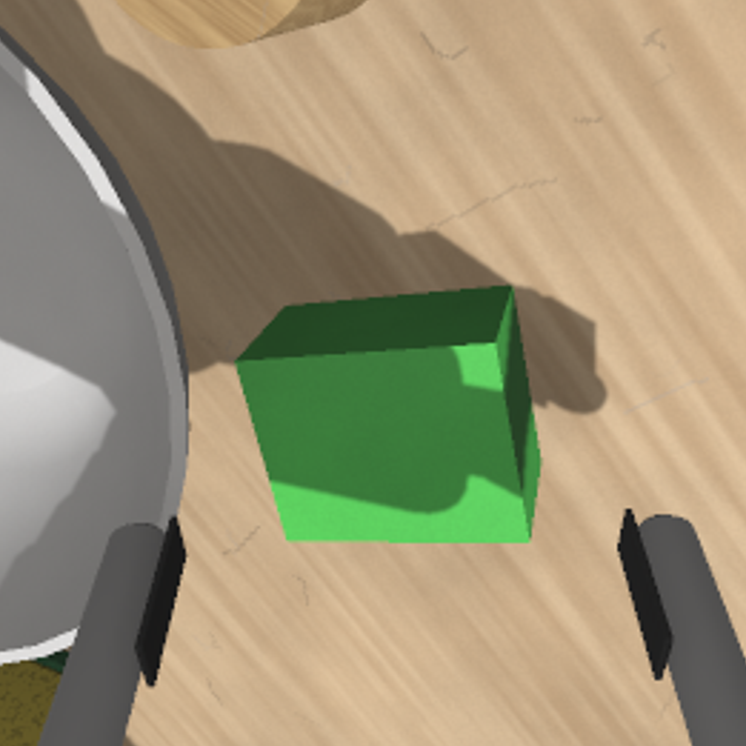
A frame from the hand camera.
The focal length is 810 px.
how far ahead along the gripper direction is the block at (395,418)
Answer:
1.5cm
